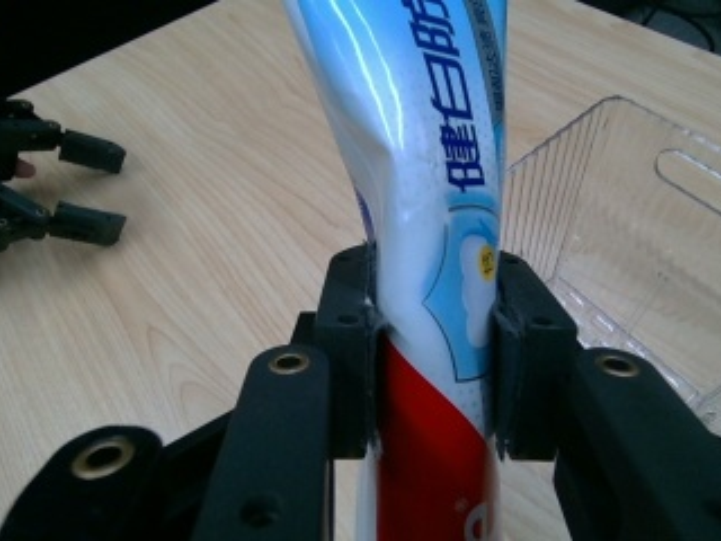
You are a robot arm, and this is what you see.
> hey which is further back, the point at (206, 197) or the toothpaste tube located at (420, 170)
The point at (206, 197), by depth.
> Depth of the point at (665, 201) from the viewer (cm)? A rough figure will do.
About 19 cm.
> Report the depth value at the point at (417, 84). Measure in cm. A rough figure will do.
That's 8 cm.
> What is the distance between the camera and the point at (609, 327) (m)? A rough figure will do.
Around 0.26 m.
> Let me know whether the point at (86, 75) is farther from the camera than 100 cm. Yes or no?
No
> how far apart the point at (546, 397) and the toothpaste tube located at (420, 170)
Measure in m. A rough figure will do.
I get 0.04 m.
